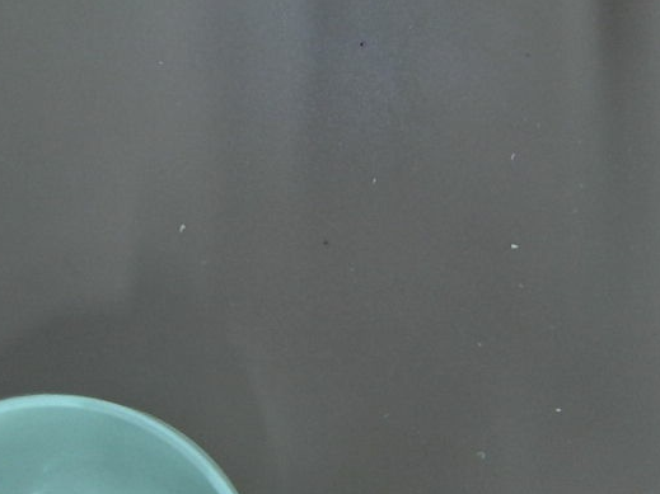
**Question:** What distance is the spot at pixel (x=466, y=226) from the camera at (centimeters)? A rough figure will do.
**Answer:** approx. 24 cm

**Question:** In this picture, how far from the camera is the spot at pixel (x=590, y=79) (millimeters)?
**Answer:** approx. 247 mm

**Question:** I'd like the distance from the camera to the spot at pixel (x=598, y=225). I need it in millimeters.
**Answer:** approx. 239 mm

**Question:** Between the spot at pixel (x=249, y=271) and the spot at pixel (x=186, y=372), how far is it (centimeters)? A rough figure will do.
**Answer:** approx. 5 cm

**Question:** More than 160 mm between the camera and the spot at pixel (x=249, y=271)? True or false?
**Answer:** true

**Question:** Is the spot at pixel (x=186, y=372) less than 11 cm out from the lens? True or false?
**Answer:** false

